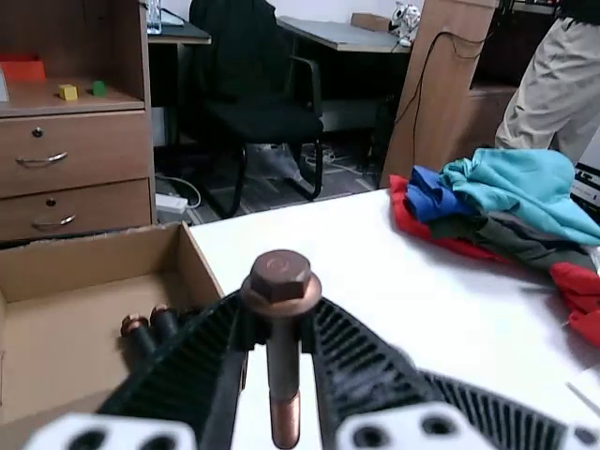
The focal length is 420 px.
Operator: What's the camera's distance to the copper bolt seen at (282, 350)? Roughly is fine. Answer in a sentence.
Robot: That's 12 centimeters.
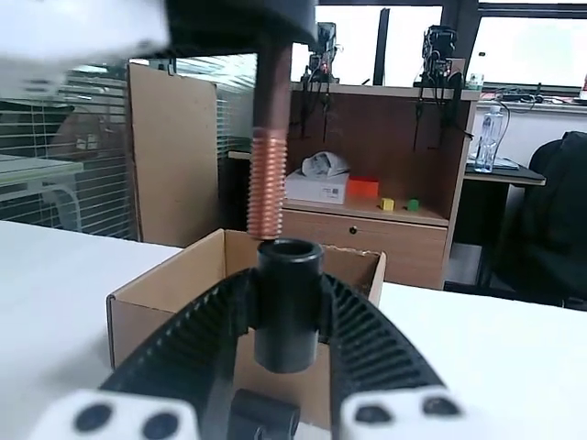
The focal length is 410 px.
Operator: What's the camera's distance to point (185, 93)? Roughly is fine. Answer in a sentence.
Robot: That's 150 centimeters.
